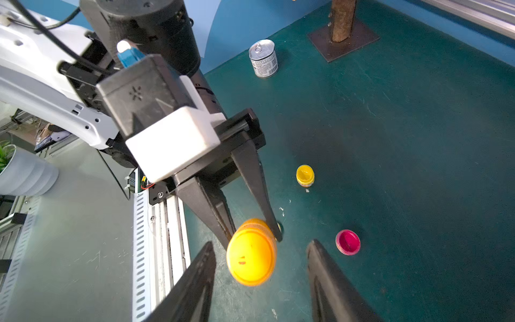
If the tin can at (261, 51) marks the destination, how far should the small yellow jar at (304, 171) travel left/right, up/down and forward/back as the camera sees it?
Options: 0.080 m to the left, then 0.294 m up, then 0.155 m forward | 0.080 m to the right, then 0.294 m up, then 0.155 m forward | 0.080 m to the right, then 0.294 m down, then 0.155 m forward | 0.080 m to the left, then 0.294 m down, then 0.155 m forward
0.080 m to the left, then 0.294 m up, then 0.155 m forward
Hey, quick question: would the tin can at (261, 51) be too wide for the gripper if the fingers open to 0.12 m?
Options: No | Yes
No
